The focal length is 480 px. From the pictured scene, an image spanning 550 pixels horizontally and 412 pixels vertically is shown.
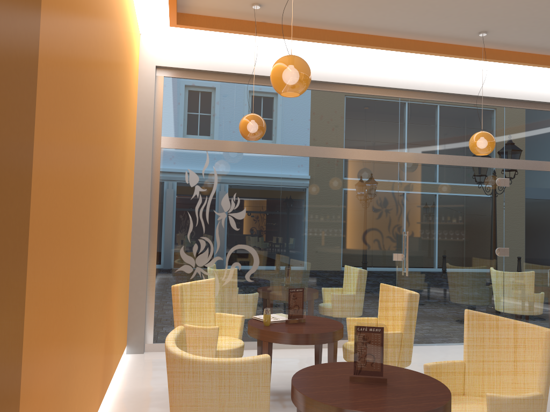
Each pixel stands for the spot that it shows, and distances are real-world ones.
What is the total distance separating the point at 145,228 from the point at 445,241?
13.2 ft

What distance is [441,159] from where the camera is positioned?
21.8 feet

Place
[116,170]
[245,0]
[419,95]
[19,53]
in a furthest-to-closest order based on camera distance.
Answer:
[419,95] > [245,0] > [116,170] > [19,53]

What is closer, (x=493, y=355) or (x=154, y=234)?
(x=493, y=355)

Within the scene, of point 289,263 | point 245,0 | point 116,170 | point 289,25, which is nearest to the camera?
point 116,170

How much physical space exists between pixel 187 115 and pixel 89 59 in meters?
3.21

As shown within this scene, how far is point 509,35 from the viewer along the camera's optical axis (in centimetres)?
585

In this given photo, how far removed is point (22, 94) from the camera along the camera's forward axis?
5.43ft

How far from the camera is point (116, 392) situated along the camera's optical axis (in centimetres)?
434

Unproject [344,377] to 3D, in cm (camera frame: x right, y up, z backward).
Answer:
(40, -100, -277)

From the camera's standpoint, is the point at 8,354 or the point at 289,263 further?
the point at 289,263

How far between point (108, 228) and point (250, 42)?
3294 millimetres

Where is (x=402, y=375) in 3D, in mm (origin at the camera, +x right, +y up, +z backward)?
(761, -1015, -2843)

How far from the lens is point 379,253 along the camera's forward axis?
6421mm

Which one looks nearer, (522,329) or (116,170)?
(522,329)

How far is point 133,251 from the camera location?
18.7 feet

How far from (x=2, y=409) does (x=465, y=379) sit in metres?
2.76

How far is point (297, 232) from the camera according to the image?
6.21 metres

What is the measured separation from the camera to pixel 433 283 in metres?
6.56

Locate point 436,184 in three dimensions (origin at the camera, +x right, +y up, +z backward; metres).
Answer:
(2.25, 0.30, -6.63)

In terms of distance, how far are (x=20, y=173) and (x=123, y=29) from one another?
3001mm

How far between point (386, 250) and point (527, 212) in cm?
226

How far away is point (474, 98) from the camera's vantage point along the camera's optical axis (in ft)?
22.3
